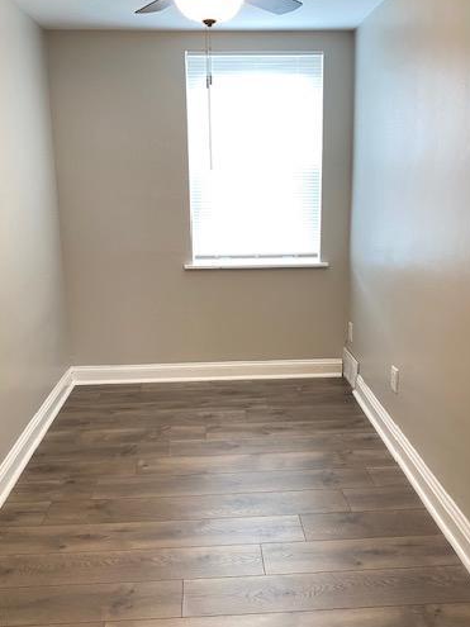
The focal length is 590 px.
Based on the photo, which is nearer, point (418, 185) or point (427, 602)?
point (427, 602)

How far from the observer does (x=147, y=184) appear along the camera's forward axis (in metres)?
4.12

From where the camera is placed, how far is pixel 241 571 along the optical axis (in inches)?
89.8

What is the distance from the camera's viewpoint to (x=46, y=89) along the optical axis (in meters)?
3.86

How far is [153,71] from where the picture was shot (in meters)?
3.94

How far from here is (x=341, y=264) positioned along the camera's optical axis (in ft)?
14.1

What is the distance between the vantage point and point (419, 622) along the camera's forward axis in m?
2.01

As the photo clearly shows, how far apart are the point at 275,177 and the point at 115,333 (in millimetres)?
1601

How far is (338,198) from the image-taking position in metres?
4.19

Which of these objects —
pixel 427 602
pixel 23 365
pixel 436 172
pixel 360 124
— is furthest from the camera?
pixel 360 124

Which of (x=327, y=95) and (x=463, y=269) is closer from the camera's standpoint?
(x=463, y=269)

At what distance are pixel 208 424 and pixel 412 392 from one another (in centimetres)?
127

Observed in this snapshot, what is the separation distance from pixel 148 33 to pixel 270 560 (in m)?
3.27

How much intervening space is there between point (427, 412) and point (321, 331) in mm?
1697

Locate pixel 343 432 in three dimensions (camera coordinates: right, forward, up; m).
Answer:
(0.64, 3.47, -0.70)

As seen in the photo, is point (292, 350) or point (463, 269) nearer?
point (463, 269)

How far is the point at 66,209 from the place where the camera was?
4117mm

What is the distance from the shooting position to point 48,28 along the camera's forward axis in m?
3.78

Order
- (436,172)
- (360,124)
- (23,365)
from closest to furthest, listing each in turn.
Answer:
(436,172), (23,365), (360,124)

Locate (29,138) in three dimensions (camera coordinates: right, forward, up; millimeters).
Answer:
(-1197, 3468, 1020)

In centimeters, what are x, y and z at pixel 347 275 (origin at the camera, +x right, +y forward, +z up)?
(82, 430, 28)

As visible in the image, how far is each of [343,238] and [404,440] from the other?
1685 millimetres

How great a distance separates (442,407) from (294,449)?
0.97m
